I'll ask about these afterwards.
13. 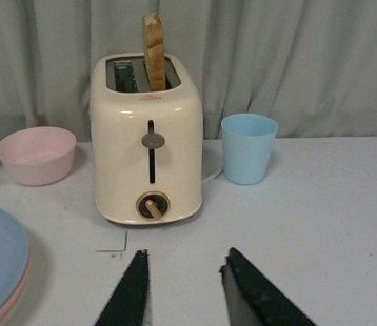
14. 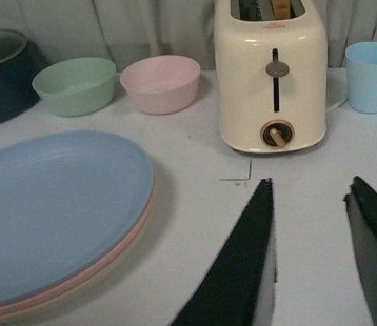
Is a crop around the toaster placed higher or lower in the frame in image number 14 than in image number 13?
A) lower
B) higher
B)
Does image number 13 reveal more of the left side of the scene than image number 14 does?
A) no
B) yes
A)
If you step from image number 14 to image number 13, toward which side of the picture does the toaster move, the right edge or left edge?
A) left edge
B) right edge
A)
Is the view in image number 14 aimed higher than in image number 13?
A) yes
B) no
B)
